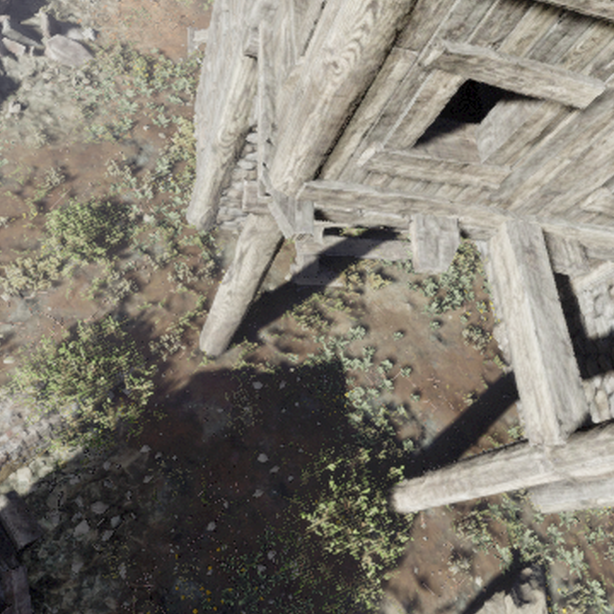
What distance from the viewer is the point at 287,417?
8212 mm

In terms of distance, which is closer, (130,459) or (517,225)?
(517,225)

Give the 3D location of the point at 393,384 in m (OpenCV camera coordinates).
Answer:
(1.40, 1.21, 8.68)

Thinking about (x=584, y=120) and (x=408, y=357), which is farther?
(x=408, y=357)

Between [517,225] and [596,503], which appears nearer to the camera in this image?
[517,225]

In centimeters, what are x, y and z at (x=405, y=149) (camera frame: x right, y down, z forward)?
(83, -133, 443)

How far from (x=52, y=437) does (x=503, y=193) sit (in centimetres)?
668

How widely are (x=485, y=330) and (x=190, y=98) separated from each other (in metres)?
7.41

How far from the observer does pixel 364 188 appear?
4958 mm

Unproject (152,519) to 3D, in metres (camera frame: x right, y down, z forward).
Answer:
(-1.97, 2.74, 7.64)

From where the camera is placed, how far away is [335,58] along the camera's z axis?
3554 millimetres

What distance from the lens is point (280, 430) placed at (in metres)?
8.10

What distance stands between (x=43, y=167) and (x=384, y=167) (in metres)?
7.58

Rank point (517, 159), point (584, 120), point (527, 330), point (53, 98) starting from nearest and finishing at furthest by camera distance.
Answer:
1. point (584, 120)
2. point (517, 159)
3. point (527, 330)
4. point (53, 98)

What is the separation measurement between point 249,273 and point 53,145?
611cm

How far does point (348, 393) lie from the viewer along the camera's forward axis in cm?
848

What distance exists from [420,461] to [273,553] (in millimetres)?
2414

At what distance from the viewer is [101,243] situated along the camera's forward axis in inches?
367

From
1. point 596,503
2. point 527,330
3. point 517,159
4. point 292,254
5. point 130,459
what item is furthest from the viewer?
point 292,254

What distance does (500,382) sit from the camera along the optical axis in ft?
29.1

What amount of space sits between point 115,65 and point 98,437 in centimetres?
766

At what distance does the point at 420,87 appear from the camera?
3.79 m

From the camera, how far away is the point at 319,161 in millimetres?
4525
